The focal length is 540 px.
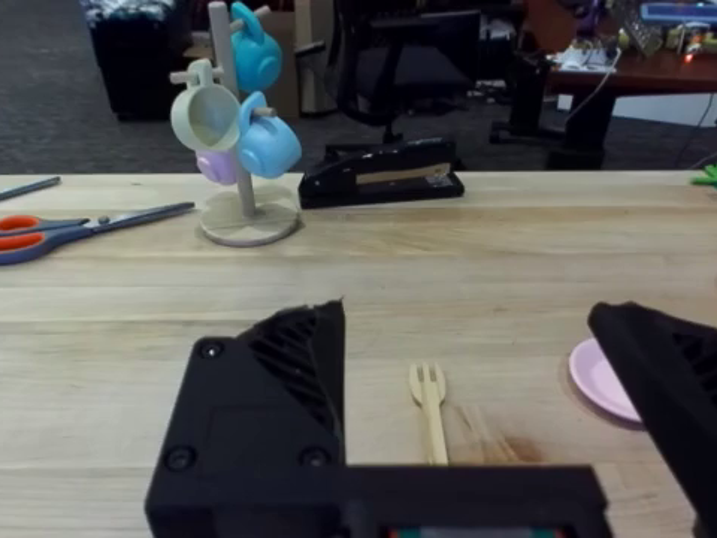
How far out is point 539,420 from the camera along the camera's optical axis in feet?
1.199

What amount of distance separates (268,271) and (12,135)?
10.181 feet

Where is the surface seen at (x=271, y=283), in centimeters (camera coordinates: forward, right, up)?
(48.2, -7.8, -1.3)

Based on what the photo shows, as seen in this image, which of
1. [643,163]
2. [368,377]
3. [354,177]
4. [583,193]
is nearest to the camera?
[368,377]

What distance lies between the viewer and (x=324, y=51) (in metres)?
2.940

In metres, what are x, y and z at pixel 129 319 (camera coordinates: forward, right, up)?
(0.442, -0.188, -0.041)

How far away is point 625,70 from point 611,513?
4.331 feet

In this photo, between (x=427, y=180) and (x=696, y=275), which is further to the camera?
(x=427, y=180)

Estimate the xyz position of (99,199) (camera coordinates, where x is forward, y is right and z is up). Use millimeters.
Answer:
(604, -291, 78)

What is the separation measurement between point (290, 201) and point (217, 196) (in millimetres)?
85

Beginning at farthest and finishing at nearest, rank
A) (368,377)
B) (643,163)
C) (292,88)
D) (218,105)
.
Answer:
(292,88) → (643,163) → (218,105) → (368,377)

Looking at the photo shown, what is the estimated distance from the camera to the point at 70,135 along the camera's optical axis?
2934 millimetres

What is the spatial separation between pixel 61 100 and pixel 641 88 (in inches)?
129.98

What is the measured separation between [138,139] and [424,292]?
282.8 centimetres

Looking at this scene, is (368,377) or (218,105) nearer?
(368,377)

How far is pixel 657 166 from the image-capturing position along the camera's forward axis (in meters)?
2.585

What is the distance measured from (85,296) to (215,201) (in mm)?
176

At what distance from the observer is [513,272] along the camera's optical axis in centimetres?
50.2

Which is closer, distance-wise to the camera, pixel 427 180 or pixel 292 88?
pixel 427 180

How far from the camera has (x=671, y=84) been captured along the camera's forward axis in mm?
1321

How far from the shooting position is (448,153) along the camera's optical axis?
590mm

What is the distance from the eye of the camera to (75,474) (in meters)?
0.325

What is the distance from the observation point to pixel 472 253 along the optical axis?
52.6cm
